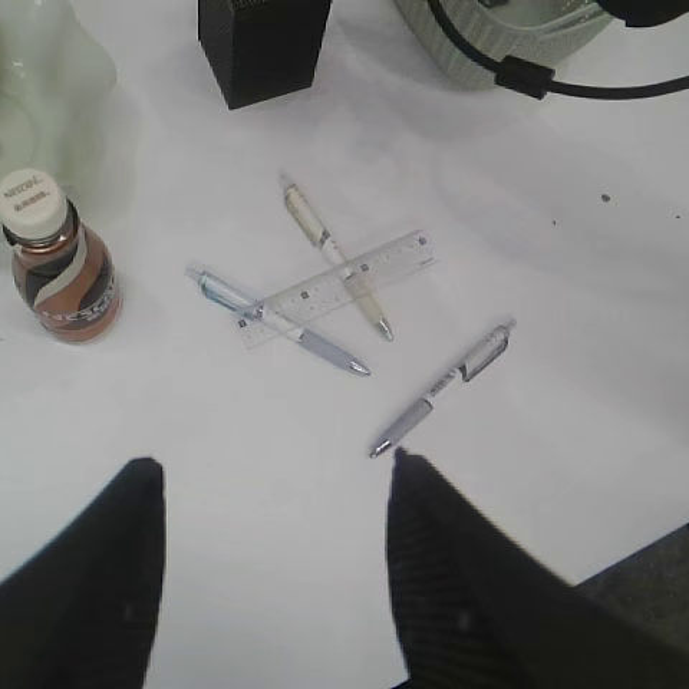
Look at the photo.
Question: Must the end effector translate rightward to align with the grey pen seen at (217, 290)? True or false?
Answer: false

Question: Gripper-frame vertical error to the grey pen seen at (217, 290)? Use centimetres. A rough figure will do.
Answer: 9 centimetres down

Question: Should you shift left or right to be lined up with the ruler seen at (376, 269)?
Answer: right

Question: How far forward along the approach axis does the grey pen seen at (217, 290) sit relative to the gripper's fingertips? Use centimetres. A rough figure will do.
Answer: ~38 centimetres

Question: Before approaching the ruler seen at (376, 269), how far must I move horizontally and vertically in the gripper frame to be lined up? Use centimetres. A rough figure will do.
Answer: 8 centimetres right, 8 centimetres down

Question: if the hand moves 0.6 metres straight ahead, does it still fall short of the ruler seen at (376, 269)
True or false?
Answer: false

